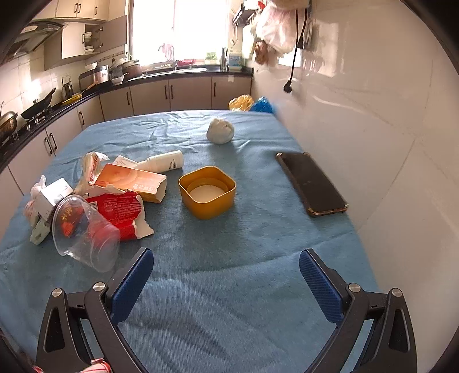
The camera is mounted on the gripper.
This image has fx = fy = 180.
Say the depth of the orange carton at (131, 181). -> approx. 22.4cm
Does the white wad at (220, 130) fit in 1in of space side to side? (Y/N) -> N
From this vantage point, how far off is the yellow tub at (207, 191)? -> approx. 26.1cm
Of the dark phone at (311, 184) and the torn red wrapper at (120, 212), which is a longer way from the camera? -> the dark phone
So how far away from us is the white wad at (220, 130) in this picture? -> approx. 34.5cm
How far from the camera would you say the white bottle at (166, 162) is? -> approx. 27.7cm
